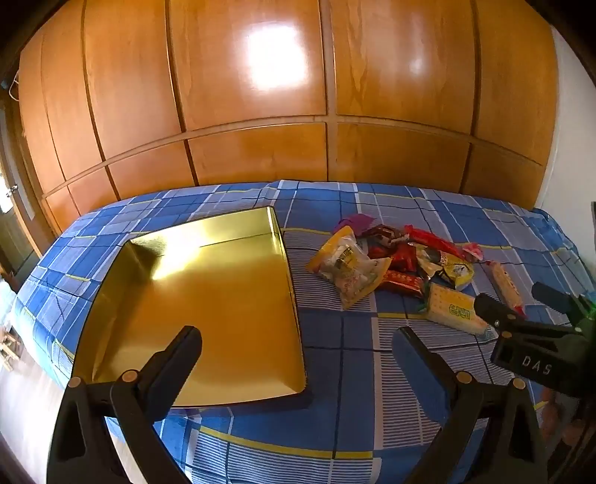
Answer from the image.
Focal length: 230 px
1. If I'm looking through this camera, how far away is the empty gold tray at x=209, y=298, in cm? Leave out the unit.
28.2
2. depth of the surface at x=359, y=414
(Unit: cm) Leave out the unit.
16.4
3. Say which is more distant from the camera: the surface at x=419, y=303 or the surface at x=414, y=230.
surface at x=414, y=230
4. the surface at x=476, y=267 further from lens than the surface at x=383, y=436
yes
